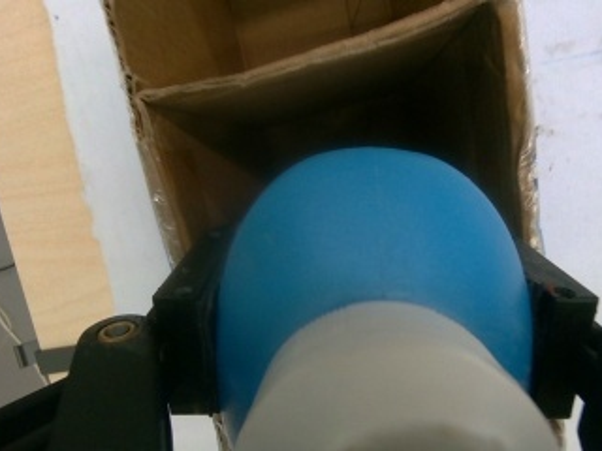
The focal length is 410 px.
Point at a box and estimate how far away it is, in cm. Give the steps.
Location: (271, 81)
Opposite edges: (135, 130), (528, 108)
Size in the image = √((528 − 135)² + (130 − 108)²) = 394 px
Actual size ≈ 10.0 cm
Distance = focal length × actual size / size in the image = 410 × 10.0 / 394 = 10.4 cm
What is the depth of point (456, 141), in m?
0.15
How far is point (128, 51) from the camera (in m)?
0.11
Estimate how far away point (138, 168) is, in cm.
28.1
